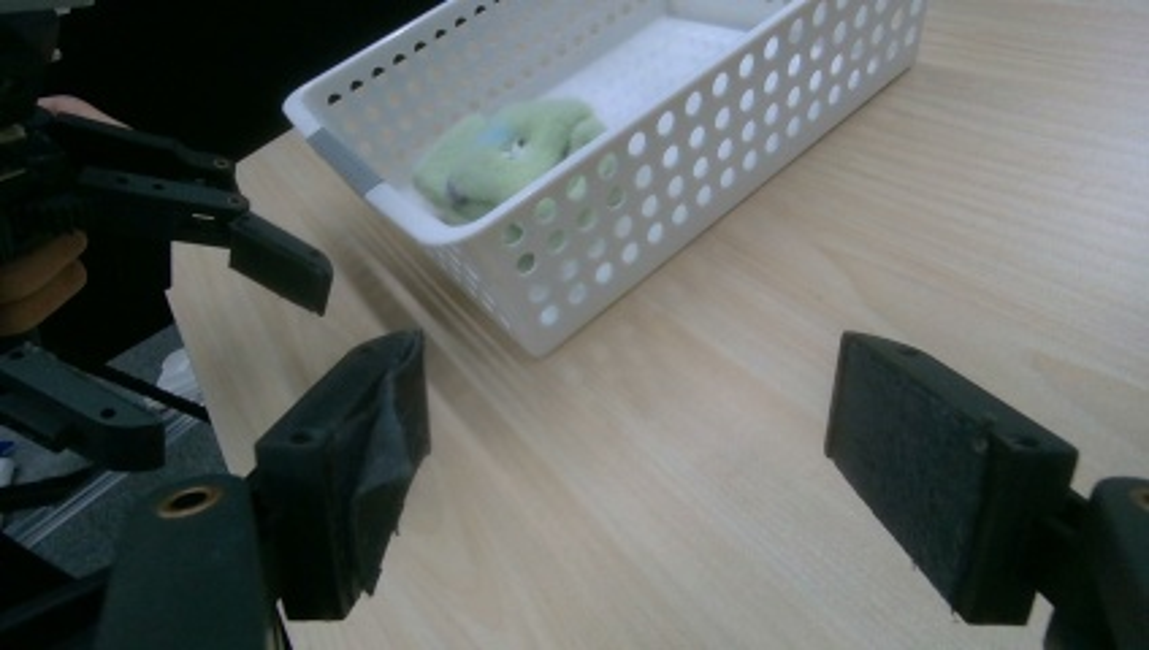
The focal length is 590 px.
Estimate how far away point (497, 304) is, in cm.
23.9
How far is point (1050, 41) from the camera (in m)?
0.287
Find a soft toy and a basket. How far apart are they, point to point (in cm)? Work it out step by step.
Soft toy: at (497, 150), depth ≈ 28.0 cm
Basket: at (716, 79), depth ≈ 22.7 cm
Difference across the image ≈ 9.3 cm
Depth difference = 28.0 - 22.7 = 5.3 cm
Total distance = sqrt(difference across the image^2 + depth difference^2) = sqrt(9.3^2 + 5.3^2) = 10.7 cm
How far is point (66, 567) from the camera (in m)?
1.092
